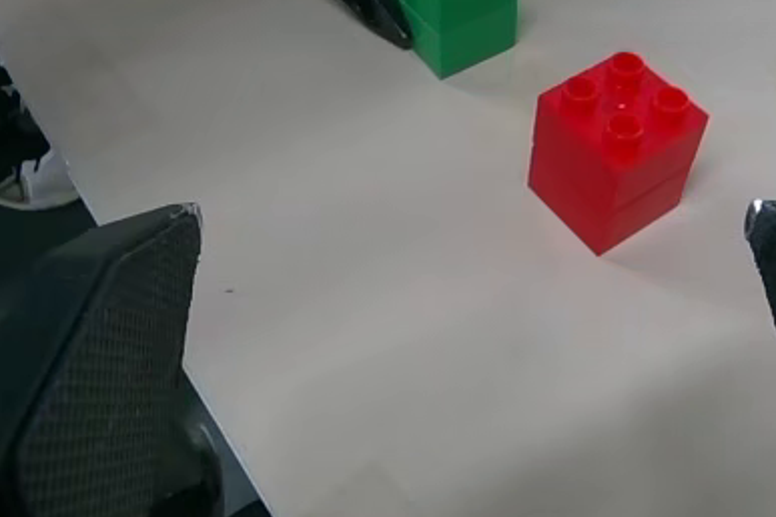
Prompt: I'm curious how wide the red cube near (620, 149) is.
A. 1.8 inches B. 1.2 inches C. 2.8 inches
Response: A

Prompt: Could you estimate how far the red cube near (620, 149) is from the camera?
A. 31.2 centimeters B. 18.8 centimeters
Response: B

